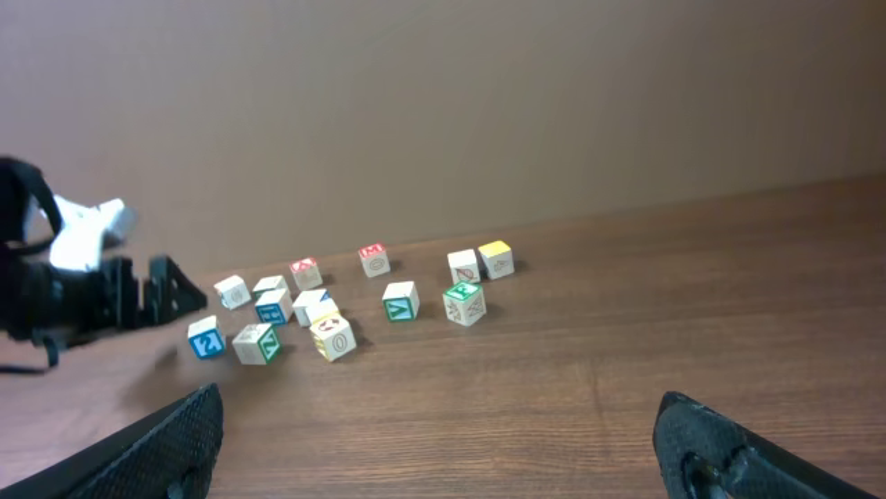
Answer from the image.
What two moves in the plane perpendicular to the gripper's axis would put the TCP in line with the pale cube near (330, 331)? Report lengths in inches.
left 4.1; down 6.9
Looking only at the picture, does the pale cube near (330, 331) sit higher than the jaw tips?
yes
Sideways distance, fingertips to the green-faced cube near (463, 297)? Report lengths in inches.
right 0.8
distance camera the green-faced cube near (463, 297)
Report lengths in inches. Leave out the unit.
17.0
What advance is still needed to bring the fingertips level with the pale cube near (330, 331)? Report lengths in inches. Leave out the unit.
11.0
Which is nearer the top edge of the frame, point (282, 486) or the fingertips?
the fingertips
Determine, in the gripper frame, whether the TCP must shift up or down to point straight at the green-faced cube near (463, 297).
down
